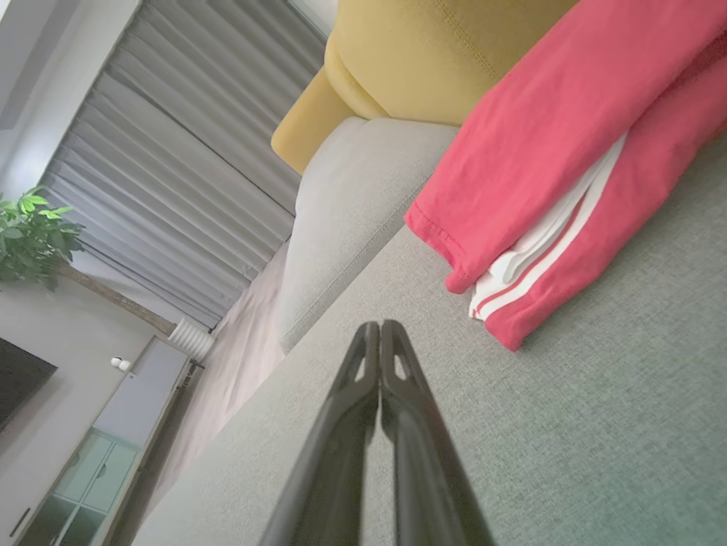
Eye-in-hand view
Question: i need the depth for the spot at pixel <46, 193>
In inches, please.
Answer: 140.5 inches

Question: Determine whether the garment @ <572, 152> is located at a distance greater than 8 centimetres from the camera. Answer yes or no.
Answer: Yes

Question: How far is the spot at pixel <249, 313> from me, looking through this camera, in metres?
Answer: 3.080 metres

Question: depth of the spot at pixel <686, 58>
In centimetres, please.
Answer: 15.7 centimetres

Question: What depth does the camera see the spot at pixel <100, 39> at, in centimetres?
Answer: 308.3 centimetres

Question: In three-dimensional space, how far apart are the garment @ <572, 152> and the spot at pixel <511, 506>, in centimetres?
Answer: 17.4 centimetres

